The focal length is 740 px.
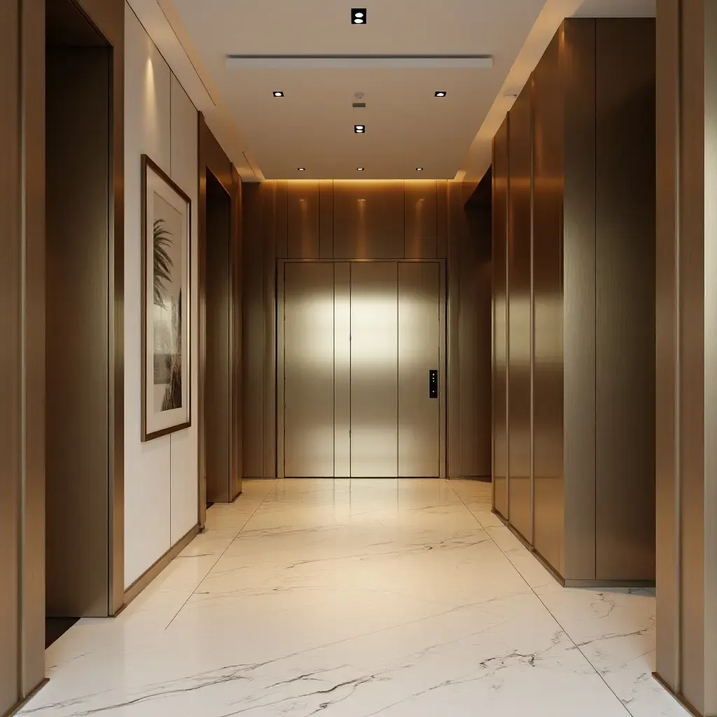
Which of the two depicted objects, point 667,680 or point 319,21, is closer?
point 667,680

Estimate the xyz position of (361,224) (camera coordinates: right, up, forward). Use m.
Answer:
(0.04, 1.56, 8.61)

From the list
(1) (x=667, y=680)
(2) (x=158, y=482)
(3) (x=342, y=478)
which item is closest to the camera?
(1) (x=667, y=680)

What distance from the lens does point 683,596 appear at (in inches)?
111

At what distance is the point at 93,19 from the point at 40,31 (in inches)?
26.0

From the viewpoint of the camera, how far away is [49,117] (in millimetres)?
3811

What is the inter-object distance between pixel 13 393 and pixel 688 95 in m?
2.74

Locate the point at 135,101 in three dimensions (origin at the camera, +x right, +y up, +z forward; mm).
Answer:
(-1270, 1462, 4227)

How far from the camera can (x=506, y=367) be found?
591cm

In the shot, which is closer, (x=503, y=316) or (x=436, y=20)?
(x=436, y=20)

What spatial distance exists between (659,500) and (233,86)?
3893 millimetres

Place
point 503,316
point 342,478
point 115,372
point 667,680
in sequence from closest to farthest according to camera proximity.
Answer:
point 667,680, point 115,372, point 503,316, point 342,478

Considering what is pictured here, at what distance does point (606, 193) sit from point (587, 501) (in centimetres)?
179

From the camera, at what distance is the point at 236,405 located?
746 cm

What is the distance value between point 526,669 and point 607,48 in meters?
3.40

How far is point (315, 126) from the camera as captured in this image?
614cm

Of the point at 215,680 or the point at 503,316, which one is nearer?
the point at 215,680

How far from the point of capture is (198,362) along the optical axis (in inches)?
233

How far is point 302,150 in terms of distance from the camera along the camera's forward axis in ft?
22.8

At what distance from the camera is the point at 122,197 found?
13.0ft

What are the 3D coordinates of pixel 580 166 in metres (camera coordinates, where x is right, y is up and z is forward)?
(1.28, 1.11, 4.29)

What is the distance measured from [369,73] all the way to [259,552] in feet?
11.0

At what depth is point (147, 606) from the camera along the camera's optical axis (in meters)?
4.01
